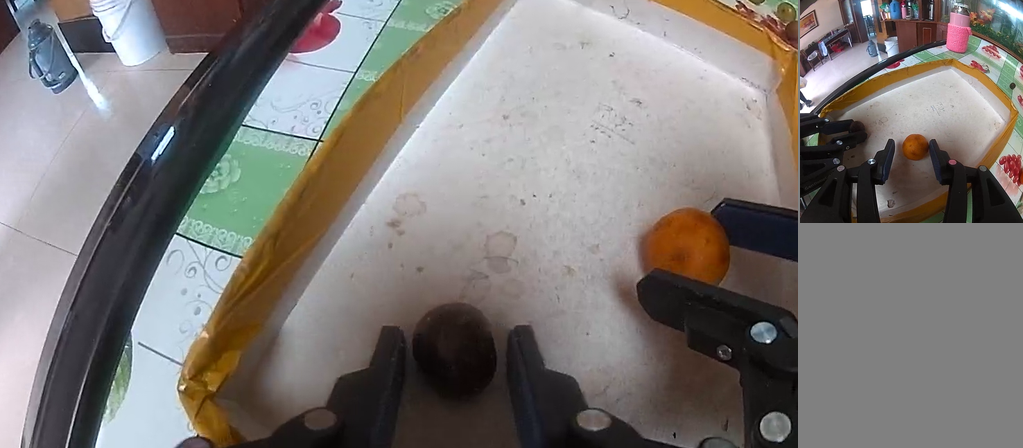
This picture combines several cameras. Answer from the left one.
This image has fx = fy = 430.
Set the gripper width for the passion fruit seen at (455, 350): how wide is it? ~2.3 centimetres
